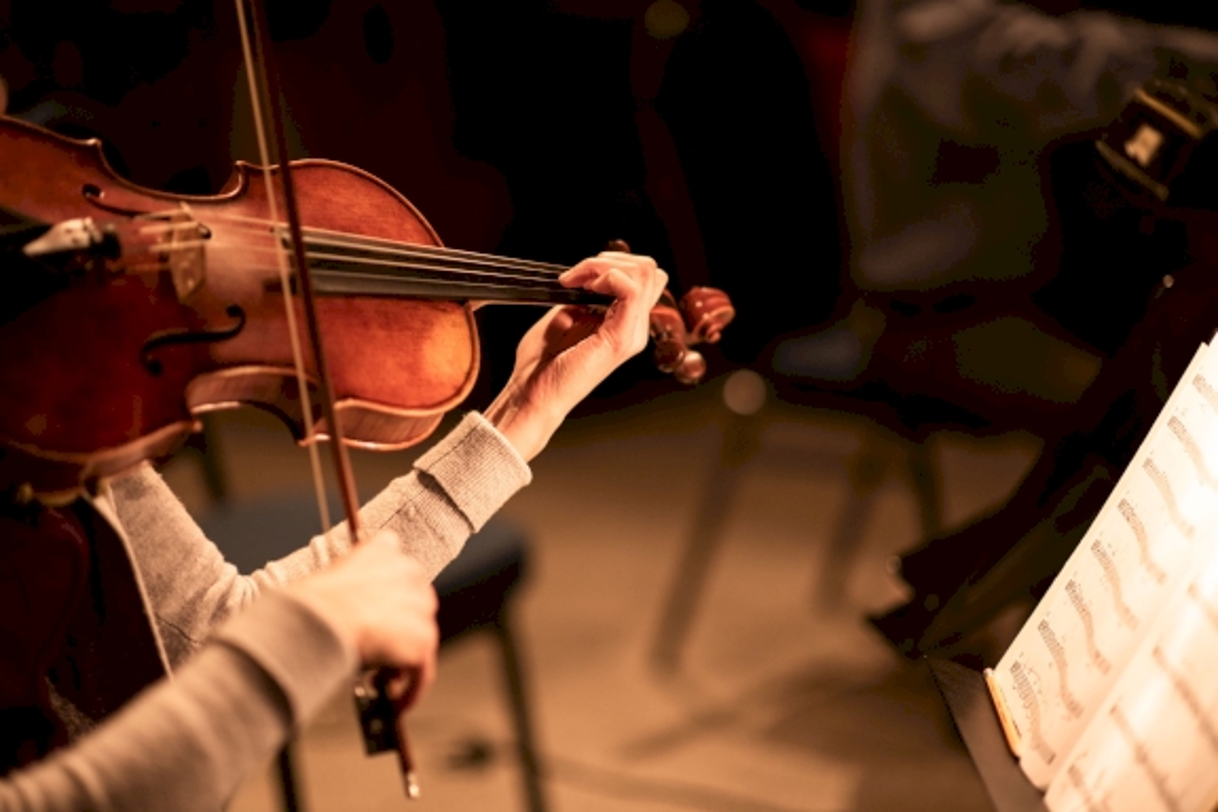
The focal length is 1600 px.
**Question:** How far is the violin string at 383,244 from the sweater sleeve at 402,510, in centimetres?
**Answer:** Somewhere around 16.1 cm.

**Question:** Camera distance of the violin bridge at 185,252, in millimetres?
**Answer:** I'd say 869 mm.

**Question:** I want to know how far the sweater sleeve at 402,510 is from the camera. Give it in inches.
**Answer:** Estimated at 37.7 in.

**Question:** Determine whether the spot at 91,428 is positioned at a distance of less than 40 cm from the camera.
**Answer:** no

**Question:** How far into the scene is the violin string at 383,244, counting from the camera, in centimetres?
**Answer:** Estimated at 96.2 cm.

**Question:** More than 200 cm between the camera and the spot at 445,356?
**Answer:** no

